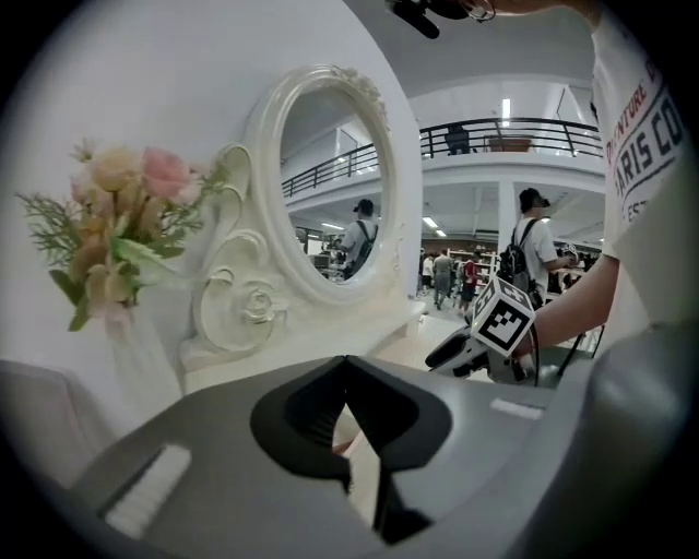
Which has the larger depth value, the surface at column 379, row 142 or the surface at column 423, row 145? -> The surface at column 423, row 145.
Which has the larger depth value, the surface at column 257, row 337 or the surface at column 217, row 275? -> The surface at column 257, row 337.
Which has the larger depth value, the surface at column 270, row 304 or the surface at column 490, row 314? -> The surface at column 270, row 304.
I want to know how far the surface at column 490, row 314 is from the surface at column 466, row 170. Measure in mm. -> 3469 mm.
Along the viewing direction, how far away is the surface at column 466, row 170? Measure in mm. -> 2259 mm.
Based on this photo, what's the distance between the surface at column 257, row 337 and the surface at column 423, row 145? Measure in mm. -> 4179 mm.
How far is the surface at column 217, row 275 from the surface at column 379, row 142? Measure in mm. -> 642 mm.
